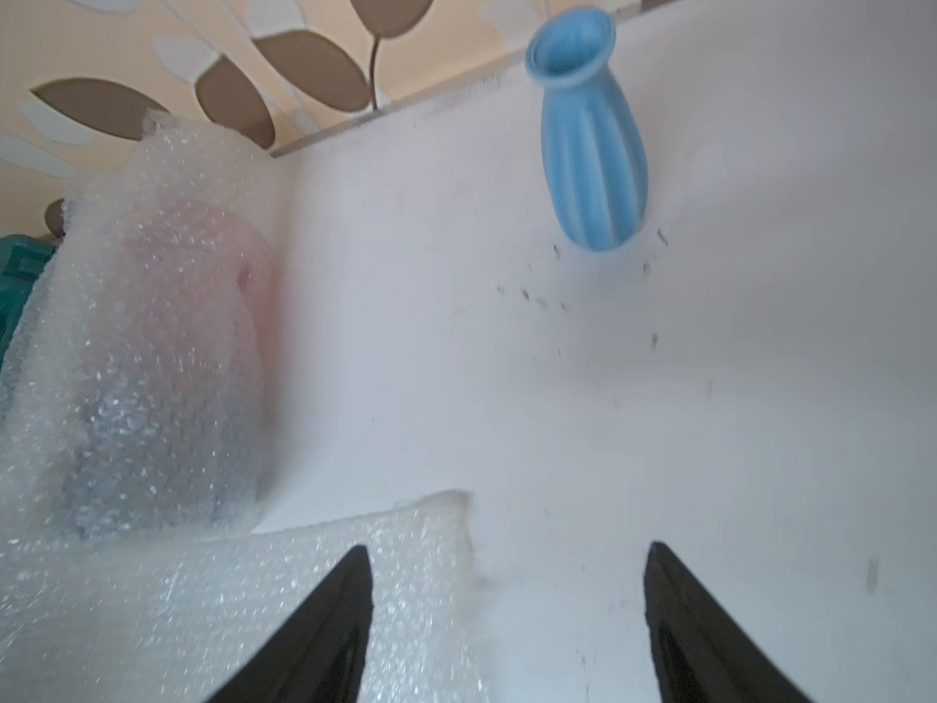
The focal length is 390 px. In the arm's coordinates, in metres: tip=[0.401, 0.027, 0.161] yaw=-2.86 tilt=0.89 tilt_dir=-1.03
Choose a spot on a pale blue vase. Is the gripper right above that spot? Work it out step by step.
Pale blue vase: at (595, 167)
Where the gripper would land: (580, 540)
Gap right in the picture ≈ 0.031 m
Gap up in the picture ≈ 0.177 m
Picture right, in the arm's axes = (cos(yaw), sin(yaw)) = (cos(-2.86), sin(-2.86)) = (-0.961, -0.278)
Picture up, in the arm's axes = (-sin(yaw), cos(yaw)) = (0.278, -0.961)
Move = gap right × picture right + gap up × picture up = 0.031 × (-0.961, -0.278) + 0.177 × (0.278, -0.961) = (0.019, -0.179) m
Target = tip + move = (0.401, 0.027) + (0.019, -0.179) = (0.420, -0.152) m
Length of the move = √(0.019² + (-0.179)²) = 0.180 m
Lined up (within 0.02 m)? 0.180 ≥ 0.02, so no
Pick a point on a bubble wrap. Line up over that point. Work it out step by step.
Bubble wrap: at (131, 623)
Where the gripper would land: (580, 540)
Gap right in the picture ≈ -0.354 m
Gap up in the picture ≈ -0.063 m
Picture right, in the arm's axes = (cos(yaw), sin(yaw)) = (cos(-2.86), sin(-2.86)) = (-0.961, -0.278)
Picture up, in the arm's axes = (-sin(yaw), cos(yaw)) = (0.278, -0.961)
Move = gap right × picture right + gap up × picture up = -0.354 × (-0.961, -0.278) + (-0.063) × (0.278, -0.961) = (0.323, 0.159) m
Target = tip + move = (0.401, 0.027) + (0.323, 0.159) = (0.724, 0.186) m
Length of the move = √(0.323² + 0.159²) = 0.360 m
Lined up before the move (within 0.02 m)? 0.360 ≥ 0.02, so no
